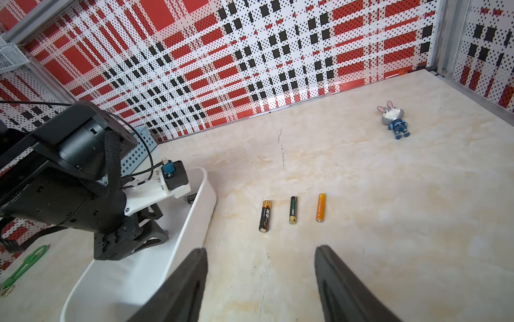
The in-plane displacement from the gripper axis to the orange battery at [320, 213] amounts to 8.9 cm to the right and 9.9 cm down.
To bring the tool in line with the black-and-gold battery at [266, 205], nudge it right.
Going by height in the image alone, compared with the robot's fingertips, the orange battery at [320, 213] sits higher.
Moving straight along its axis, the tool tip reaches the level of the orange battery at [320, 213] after 14.3 cm.
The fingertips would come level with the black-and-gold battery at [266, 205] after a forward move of 18.0 cm.
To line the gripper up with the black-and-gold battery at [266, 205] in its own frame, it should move 1.2 cm to the right and 11.5 cm down.
